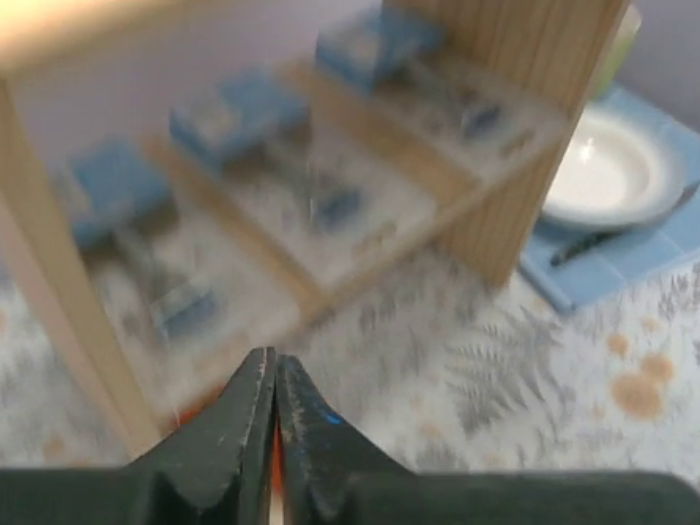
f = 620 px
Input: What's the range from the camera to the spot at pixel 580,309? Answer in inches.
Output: Approx. 25.3 in.
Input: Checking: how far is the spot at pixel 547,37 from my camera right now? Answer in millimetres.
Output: Approx. 467 mm.
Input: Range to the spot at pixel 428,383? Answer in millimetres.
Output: Approx. 579 mm.
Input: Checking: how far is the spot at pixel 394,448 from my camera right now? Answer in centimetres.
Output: Approx. 53.6 cm.
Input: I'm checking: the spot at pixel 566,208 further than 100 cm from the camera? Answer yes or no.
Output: No.
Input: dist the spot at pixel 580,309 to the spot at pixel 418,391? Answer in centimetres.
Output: Approx. 19.5 cm.
